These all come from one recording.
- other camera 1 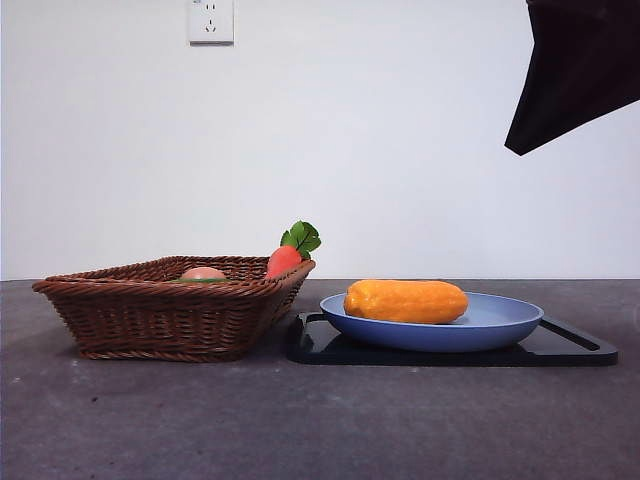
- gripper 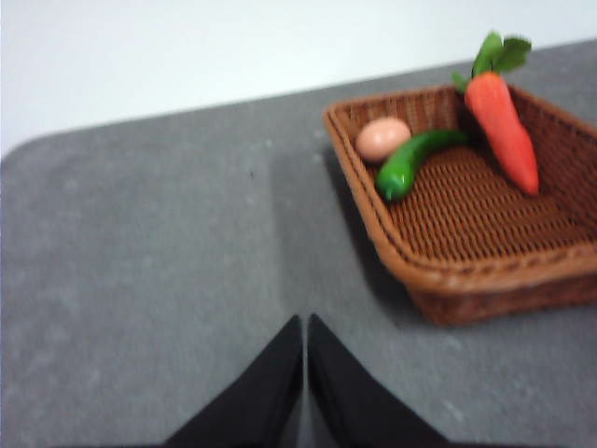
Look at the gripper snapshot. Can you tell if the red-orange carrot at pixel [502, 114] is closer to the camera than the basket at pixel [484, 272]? no
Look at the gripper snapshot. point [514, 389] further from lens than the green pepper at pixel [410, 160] no
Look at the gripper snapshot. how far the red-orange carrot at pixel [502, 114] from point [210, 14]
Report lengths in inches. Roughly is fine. 17 in
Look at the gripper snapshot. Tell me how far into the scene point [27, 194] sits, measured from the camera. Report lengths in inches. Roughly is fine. 19 in
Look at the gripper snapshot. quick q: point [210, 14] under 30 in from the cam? yes
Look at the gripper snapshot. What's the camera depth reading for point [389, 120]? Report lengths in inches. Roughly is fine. 17 in
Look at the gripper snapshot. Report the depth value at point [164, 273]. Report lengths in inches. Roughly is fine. 13 in
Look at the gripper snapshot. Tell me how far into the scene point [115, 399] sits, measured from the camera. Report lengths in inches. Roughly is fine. 10 in
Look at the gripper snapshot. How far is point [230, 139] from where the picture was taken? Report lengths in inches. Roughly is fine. 22 in
